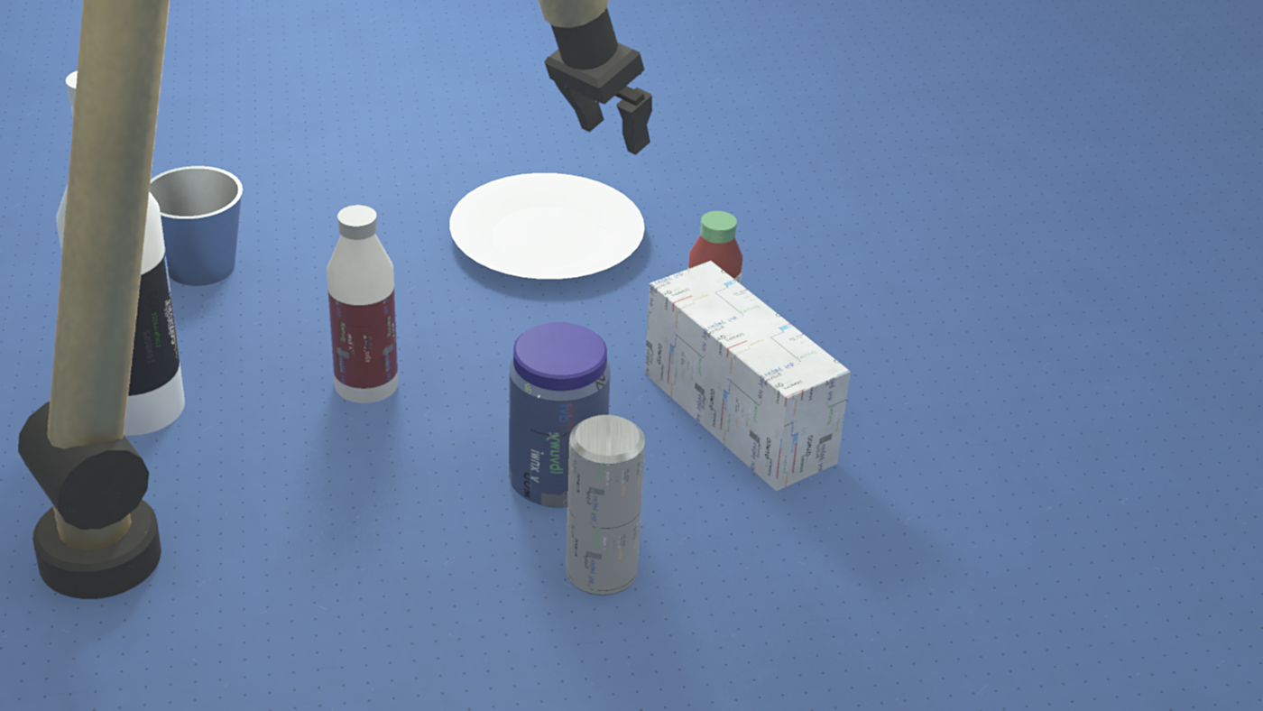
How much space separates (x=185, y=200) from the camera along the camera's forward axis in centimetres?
166.6

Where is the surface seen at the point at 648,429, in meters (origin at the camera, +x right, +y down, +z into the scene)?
(0.014, 0.061, 1.509)

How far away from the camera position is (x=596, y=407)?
1.377 metres

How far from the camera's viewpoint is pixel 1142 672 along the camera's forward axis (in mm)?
1313

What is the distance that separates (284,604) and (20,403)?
332 millimetres

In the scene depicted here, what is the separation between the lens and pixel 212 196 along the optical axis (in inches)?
65.60

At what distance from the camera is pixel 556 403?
1359 millimetres

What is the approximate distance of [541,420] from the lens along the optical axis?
1371 millimetres

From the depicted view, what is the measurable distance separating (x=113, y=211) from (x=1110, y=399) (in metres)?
0.846

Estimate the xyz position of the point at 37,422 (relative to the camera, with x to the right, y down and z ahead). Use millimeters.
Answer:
(-418, 47, 1292)

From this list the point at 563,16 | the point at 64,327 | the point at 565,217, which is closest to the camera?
the point at 64,327

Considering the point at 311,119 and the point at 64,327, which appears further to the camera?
the point at 311,119

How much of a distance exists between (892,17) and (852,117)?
0.250 meters

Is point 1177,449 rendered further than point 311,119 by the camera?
No

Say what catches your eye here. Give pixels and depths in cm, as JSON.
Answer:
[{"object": "jar", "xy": [552, 404], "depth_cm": 136.0}, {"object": "box", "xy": [745, 374], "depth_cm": 143.6}]

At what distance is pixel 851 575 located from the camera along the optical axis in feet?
4.531

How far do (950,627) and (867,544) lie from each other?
101 mm

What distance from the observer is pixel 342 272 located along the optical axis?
4.765ft
